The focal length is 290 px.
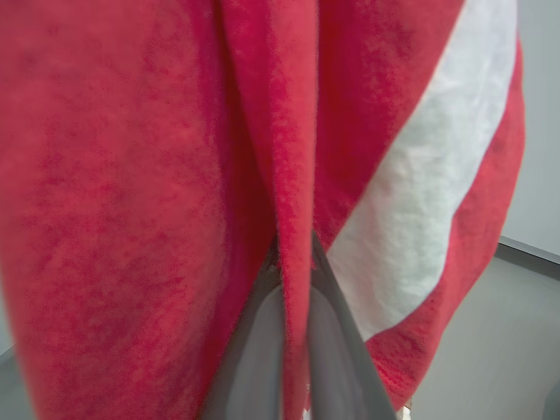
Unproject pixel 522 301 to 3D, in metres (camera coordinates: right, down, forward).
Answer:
(0.491, 0.186, 0.554)

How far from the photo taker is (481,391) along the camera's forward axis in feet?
1.459

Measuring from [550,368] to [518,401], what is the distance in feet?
0.311

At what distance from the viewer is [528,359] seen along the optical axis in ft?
1.553

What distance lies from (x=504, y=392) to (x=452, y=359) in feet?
0.280

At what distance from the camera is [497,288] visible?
58.2 centimetres

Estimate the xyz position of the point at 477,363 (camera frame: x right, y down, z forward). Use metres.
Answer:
(0.340, 0.265, 0.476)

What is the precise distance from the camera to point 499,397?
435mm

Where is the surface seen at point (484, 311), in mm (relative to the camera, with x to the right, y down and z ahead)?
(402, 200, 547)

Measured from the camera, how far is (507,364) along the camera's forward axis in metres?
0.470

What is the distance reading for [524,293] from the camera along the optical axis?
568mm

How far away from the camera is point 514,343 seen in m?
0.495

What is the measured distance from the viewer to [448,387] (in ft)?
1.486

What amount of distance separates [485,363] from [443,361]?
2.84 inches

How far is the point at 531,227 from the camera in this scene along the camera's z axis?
52.0cm
